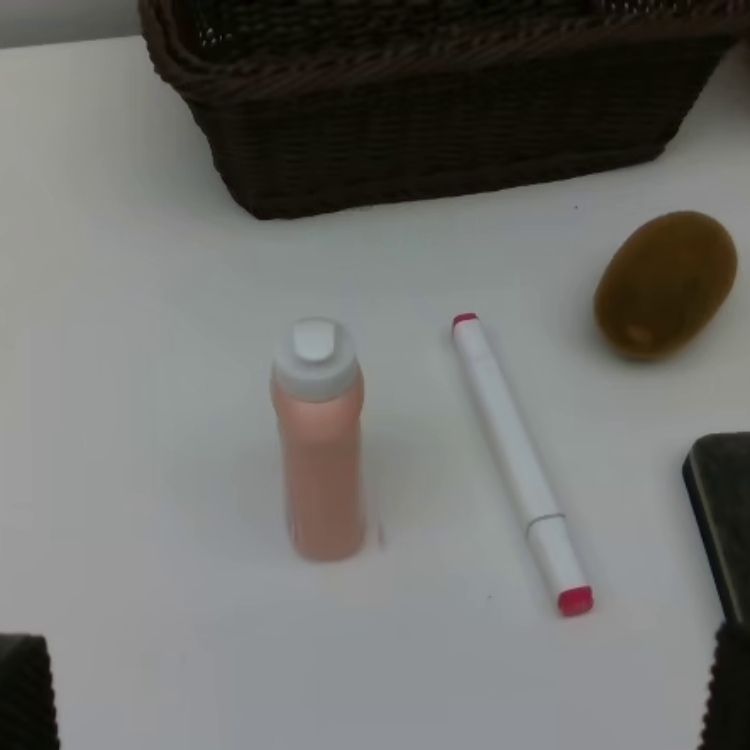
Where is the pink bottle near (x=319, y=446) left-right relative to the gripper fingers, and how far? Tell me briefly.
Should be 1.3 cm to the left.

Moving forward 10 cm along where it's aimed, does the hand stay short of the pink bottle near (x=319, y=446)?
yes

